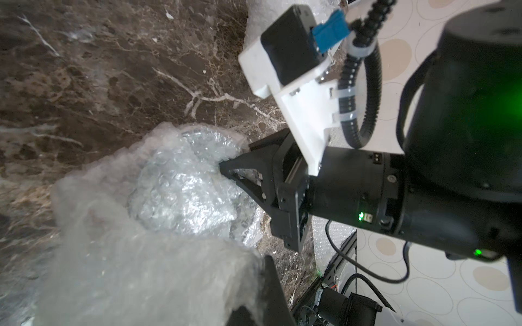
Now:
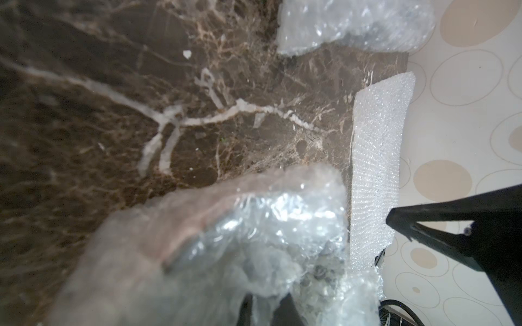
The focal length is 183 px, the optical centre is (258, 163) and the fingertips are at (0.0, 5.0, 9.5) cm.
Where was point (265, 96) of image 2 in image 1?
[238, 94]
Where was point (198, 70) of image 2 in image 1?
[208, 78]
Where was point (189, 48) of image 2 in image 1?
[205, 69]
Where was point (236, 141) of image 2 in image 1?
[224, 112]
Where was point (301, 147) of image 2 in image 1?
[262, 126]
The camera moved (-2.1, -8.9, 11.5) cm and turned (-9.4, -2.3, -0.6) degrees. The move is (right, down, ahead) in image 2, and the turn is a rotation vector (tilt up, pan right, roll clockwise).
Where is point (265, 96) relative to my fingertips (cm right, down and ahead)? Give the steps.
Match in image 1: (238, 94)
Lens distortion: small, but non-square pixels can throw off triangulation
Estimated depth ≈ 12.7 cm
Right of the camera ≈ 0.5 cm
Down from the camera ≈ -4.3 cm
From the fingertips = (right, down, depth) − fingertips = (0.5, -4.3, 12.7) − (0.0, 5.0, 9.5) = (0.5, -9.3, 3.2) cm
Would closing now pinch that exact spot? no
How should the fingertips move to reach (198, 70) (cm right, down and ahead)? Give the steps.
Match in image 1: (208, 78)
Lens distortion: small, but non-square pixels can throw off triangulation
Estimated depth ≈ 9.2 cm
Right of the camera ≈ -3.0 cm
Down from the camera ≈ -4.4 cm
From the fingertips = (right, down, depth) − fingertips = (-3.0, -4.4, 9.2) − (0.0, 5.0, 9.5) = (-3.0, -9.4, -0.3) cm
Would closing now pinch that exact spot? no
